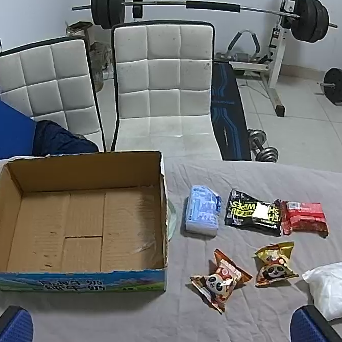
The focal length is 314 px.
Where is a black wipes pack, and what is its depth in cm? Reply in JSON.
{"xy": [252, 212], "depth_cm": 64.6}
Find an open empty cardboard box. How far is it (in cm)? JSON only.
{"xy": [76, 226], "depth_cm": 63.8}
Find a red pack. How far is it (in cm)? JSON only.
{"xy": [304, 218], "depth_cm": 62.1}
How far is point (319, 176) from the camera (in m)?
0.717
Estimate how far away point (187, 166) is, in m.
0.720
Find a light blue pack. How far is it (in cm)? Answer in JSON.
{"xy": [202, 212], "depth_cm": 62.1}
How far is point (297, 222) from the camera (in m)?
0.622
